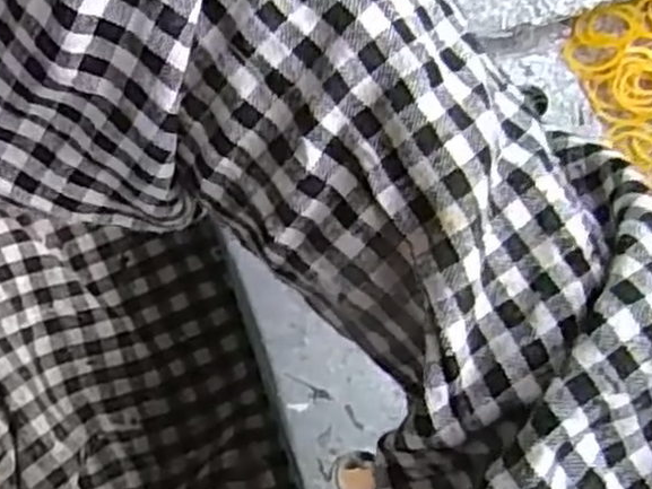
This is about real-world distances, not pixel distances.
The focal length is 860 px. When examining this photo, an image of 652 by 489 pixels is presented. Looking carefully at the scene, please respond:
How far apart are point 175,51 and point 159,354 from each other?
0.286 metres

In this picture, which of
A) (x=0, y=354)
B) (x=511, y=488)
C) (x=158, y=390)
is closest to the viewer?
(x=511, y=488)

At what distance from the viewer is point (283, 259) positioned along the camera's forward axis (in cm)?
20.9

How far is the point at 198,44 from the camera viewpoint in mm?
188

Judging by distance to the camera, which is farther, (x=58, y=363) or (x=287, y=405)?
(x=58, y=363)

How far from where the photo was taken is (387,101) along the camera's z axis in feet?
0.601

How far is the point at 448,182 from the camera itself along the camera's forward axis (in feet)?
0.596

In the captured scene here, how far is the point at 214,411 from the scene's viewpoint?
0.455 meters

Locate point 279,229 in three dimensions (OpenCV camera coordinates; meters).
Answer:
(-0.011, -0.003, 0.202)

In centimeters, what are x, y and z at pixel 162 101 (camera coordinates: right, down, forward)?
(-3.7, -3.2, 19.1)

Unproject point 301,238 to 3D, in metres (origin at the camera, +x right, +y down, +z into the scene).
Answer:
(-0.006, -0.001, 0.203)

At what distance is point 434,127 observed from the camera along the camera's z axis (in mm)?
183

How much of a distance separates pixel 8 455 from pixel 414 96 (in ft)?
0.954

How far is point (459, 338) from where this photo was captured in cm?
18.3

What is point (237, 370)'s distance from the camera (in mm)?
460

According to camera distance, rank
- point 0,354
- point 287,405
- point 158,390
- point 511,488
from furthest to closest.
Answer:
point 158,390 > point 0,354 > point 287,405 > point 511,488

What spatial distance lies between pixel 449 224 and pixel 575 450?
5.5 cm

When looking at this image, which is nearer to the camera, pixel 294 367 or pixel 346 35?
pixel 346 35

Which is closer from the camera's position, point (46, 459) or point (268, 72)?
point (268, 72)

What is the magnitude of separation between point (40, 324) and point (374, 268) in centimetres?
27.3

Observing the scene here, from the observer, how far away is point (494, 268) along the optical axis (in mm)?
191

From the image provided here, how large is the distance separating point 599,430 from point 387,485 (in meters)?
0.058

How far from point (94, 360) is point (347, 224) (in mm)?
275
